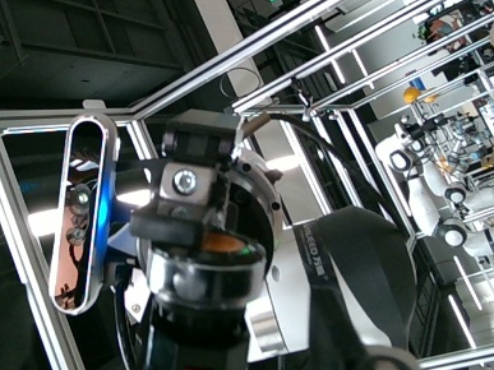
- What lateral offset separates the switch located at (203, 322) from the gripper's fingertips? Use a full sentence.
- The sideways correction needed to align the end effector with the switch located at (203, 322) is 1.0 cm to the right.
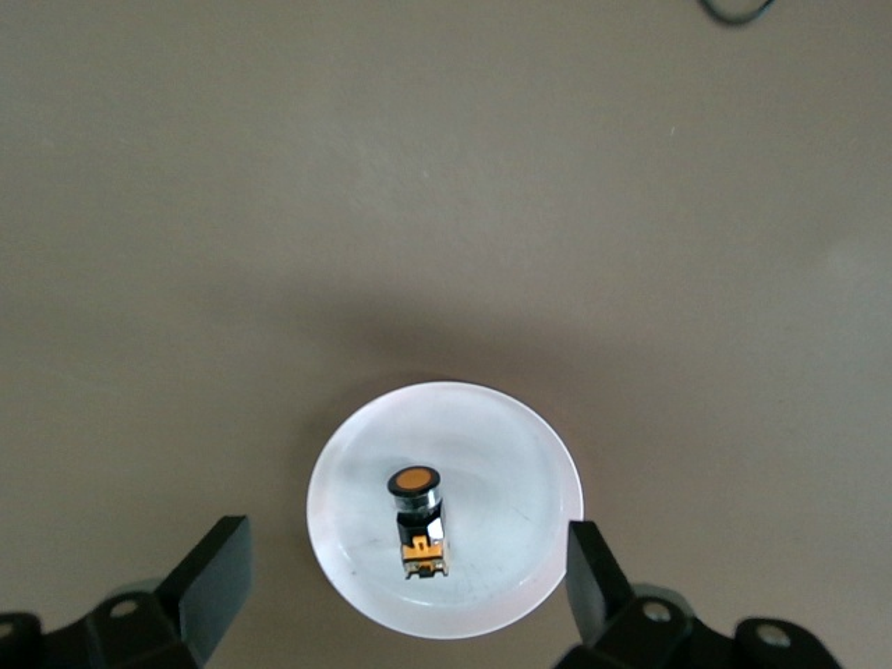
- What lateral offset separates the plate located at (520, 467) from the gripper's fingertips? Use a full sentence.
- The sideways correction needed to align the end effector with the plate located at (520, 467) is 6.1 cm to the right.
